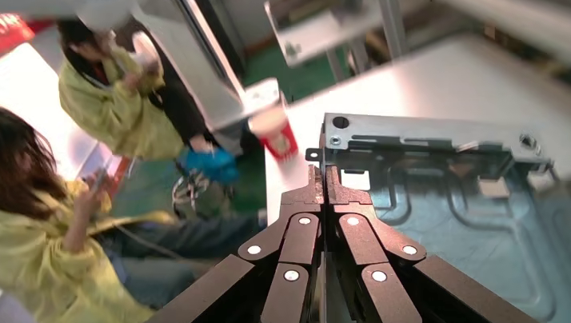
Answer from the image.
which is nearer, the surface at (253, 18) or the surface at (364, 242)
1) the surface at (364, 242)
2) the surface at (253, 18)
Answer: 1)
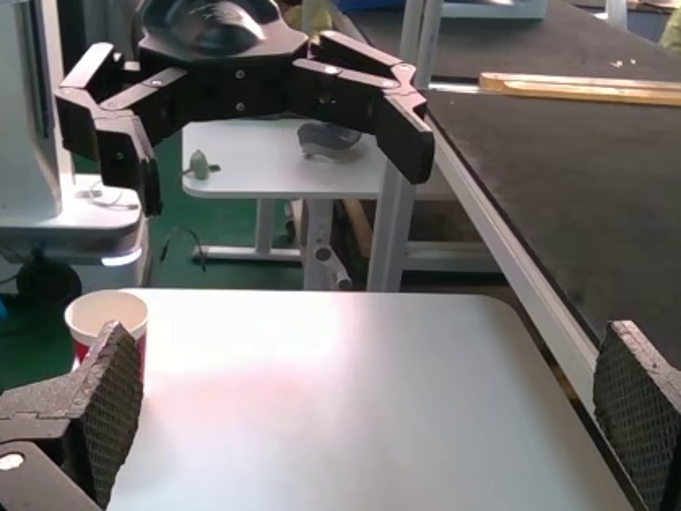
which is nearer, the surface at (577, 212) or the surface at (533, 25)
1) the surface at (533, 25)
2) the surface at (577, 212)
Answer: 2)
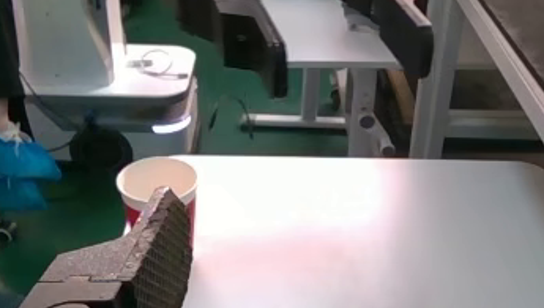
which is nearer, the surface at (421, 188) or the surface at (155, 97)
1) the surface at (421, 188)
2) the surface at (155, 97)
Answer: 1)
